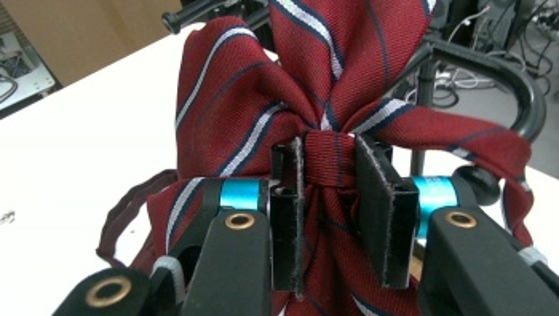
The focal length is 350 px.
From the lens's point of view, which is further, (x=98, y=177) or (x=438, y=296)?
(x=98, y=177)

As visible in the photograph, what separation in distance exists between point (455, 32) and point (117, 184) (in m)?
1.41

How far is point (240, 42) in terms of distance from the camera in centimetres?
11.1

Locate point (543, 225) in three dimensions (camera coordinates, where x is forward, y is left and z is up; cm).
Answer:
(28.0, -22.1, -5.7)

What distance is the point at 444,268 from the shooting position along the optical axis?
0.06m

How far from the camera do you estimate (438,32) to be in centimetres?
135.7

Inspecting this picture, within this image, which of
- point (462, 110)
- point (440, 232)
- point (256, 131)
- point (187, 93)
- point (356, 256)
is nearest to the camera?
point (440, 232)

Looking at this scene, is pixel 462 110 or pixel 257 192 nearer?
pixel 257 192

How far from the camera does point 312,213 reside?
97mm

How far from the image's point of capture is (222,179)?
0.292 ft

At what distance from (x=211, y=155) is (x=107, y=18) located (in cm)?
196.4

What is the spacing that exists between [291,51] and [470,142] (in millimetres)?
58

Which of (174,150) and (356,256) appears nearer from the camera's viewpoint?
(356,256)

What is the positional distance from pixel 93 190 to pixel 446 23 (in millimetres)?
1382

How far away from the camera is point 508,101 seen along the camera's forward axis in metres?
1.28

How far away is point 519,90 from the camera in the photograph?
0.12 meters

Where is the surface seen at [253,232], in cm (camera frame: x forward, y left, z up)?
(6.6, 0.5, -1.4)

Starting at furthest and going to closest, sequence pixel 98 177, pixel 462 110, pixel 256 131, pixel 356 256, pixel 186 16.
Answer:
pixel 462 110 > pixel 98 177 > pixel 186 16 > pixel 256 131 > pixel 356 256

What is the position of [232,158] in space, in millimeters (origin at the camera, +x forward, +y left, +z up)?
(115, 15, 0)

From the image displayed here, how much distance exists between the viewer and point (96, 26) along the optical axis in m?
1.75

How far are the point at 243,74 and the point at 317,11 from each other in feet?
0.09

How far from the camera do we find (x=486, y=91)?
1336 mm

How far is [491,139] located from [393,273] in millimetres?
45
